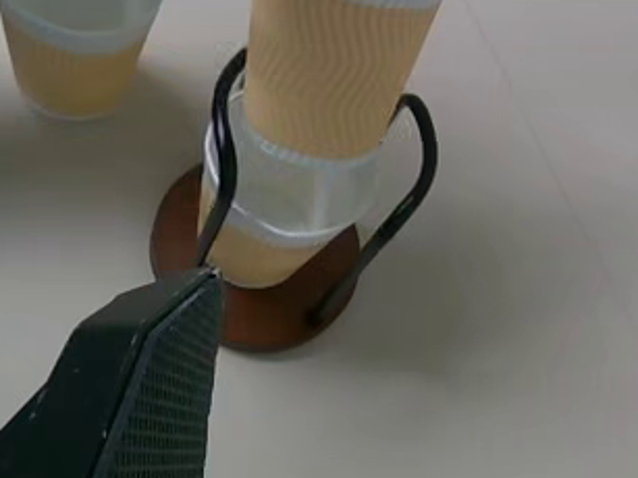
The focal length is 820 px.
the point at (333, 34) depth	268 mm
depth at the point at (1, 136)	399 mm
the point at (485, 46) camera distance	507 mm
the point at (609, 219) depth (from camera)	484 mm
